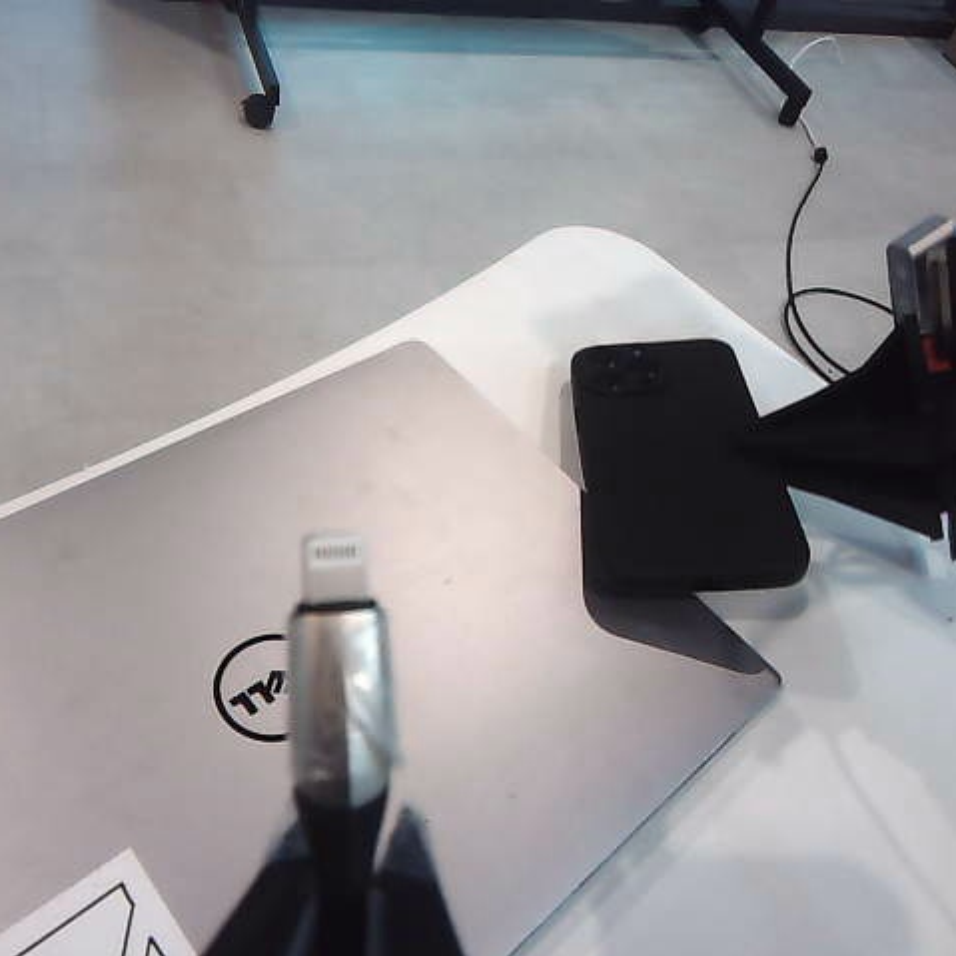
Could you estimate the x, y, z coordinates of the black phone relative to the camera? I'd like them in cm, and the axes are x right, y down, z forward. 10.2, 1.4, 38.1
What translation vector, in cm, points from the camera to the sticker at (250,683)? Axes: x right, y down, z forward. -6.6, 7.0, 31.3
